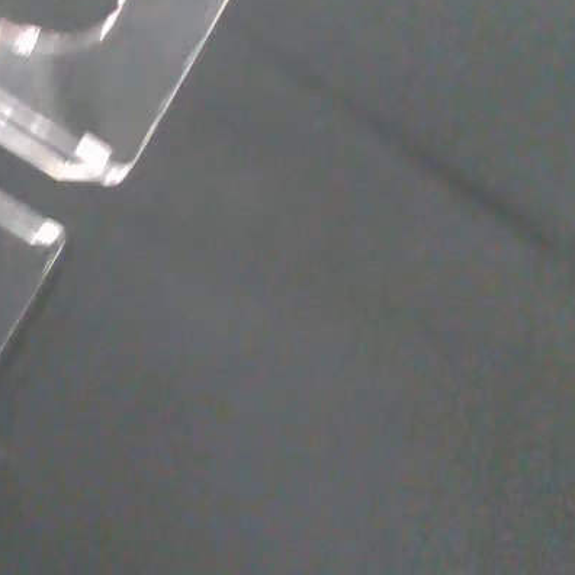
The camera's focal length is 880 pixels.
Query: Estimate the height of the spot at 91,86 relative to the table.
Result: It's 188 mm up.
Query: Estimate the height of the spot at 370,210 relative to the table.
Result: It's 0 mm up.
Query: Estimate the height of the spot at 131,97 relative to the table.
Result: Its height is 190 mm.
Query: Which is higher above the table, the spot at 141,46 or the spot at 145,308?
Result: It's the spot at 141,46.
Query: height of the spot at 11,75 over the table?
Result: Its height is 186 mm.
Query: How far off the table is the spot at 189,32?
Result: Its height is 192 mm.
